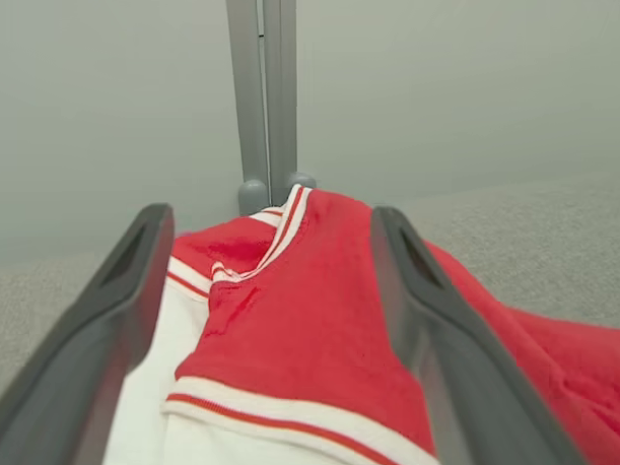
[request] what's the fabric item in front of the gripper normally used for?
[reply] wearing as clothing
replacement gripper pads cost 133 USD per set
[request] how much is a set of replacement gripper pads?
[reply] 133 USD
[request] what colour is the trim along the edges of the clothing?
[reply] white with a red stripe
[request] Let me know whether the point at column 589, row 410 is farther from the camera than 9 cm.
[reply] Yep
[request] which is deeper the point at column 445, row 311 or the point at column 274, row 403
[reply] The point at column 274, row 403
[request] Does the gap between the lens and the spot at column 281, row 50 exceed 30 cm?
[reply] Yep
[request] distance from camera to the point at column 293, row 301?
[reply] 24.6 cm
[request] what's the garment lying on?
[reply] It's lying on a grey, speckled surface.
